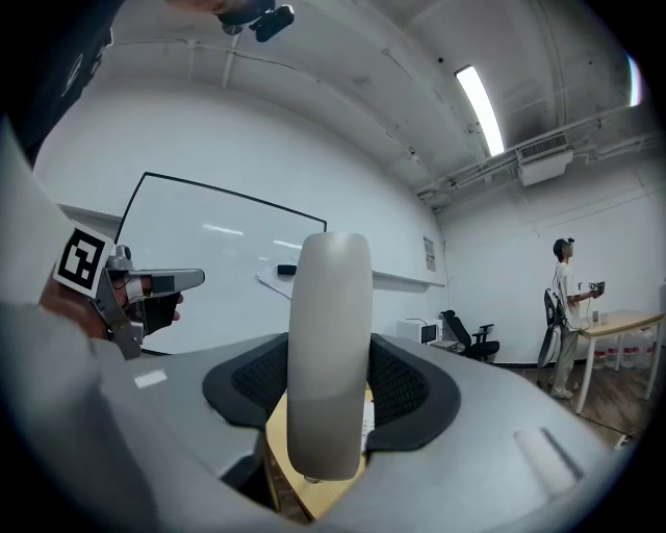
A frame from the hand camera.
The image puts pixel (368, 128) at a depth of 5.4ft.
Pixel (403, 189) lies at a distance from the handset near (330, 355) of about 9.3ft.
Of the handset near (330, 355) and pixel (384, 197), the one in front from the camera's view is the handset near (330, 355).
